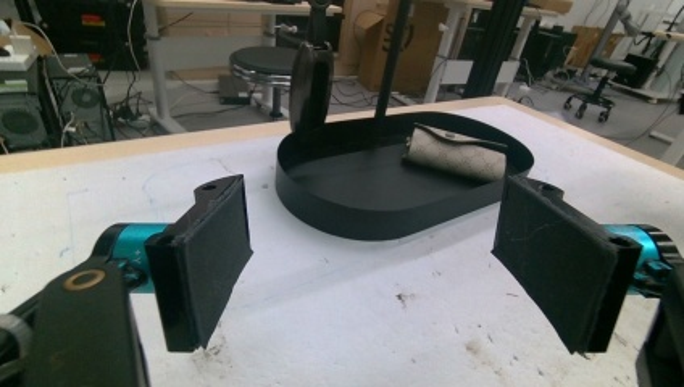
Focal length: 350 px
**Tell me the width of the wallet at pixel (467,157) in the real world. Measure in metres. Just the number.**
0.044

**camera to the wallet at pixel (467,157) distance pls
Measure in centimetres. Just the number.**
37.2

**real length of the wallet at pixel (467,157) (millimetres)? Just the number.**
106

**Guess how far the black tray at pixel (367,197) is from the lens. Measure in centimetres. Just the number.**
32.4

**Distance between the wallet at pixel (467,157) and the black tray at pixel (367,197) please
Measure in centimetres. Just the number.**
12.8

